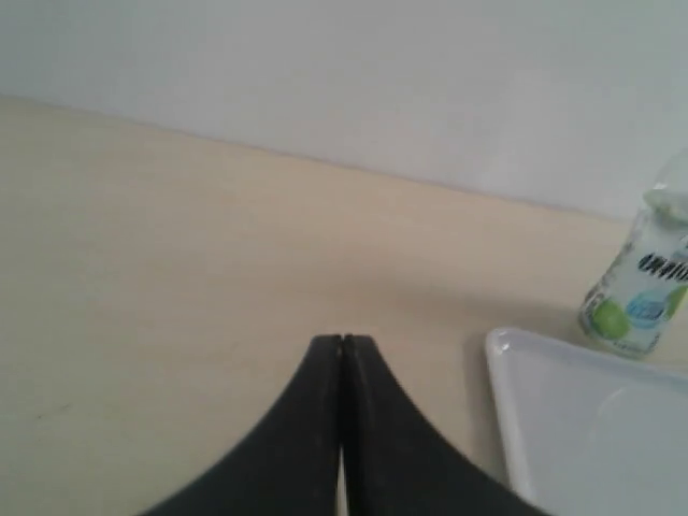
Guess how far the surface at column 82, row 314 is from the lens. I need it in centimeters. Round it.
Approximately 38 centimeters.
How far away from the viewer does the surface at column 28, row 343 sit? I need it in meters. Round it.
It's about 0.35 meters away.
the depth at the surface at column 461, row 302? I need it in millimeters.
Around 493 millimeters.
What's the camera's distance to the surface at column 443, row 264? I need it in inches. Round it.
Its depth is about 21 inches.
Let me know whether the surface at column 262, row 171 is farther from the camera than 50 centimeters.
yep
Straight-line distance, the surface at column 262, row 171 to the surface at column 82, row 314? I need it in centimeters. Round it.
They're about 31 centimeters apart.
